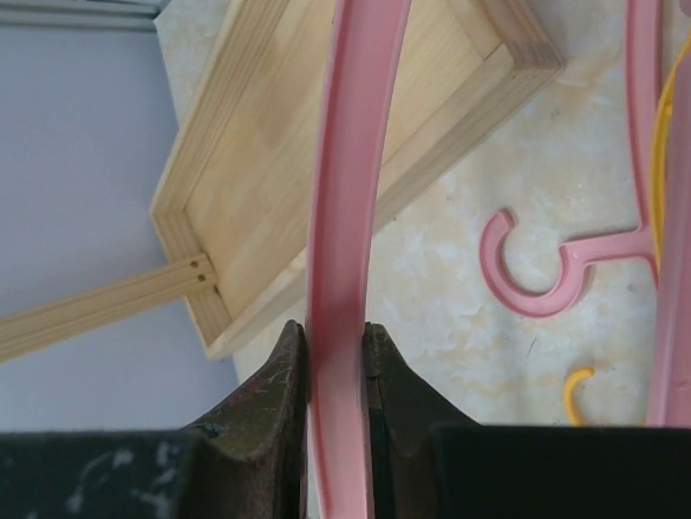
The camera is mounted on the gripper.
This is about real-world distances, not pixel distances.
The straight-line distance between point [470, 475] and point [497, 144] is 32.9 cm.
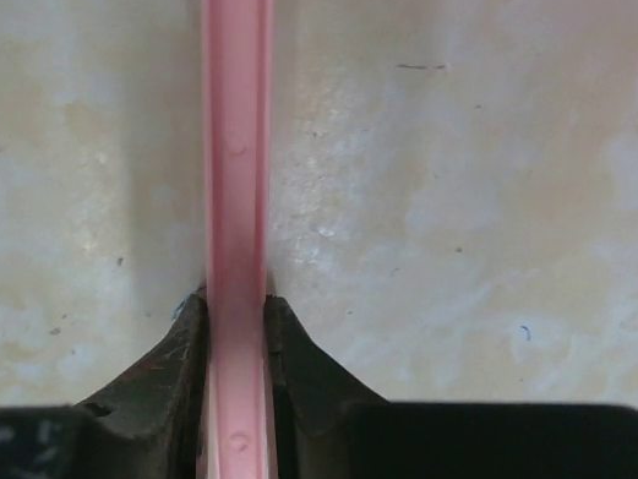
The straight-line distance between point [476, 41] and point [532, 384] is 11.7 cm.
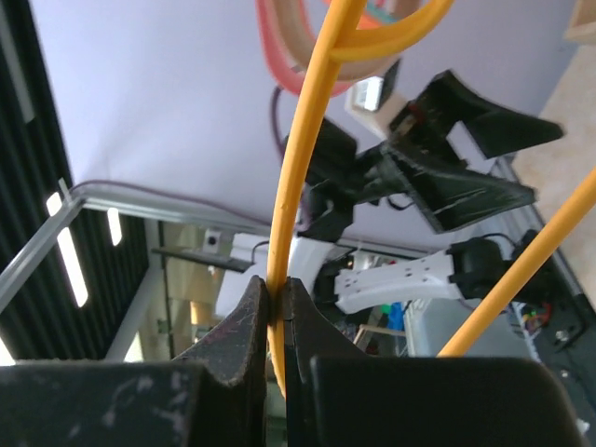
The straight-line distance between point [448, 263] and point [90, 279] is 369.9 cm.
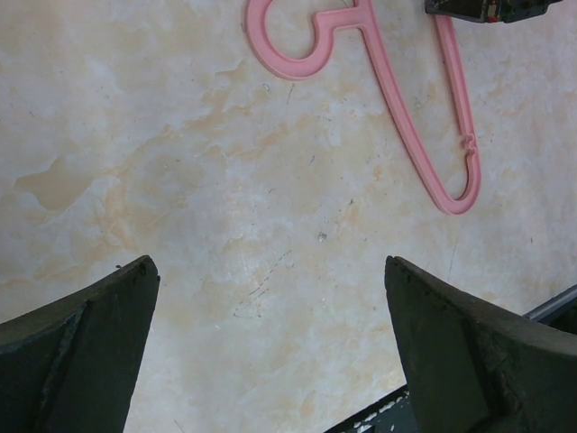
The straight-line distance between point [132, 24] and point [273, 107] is 11.4 cm.
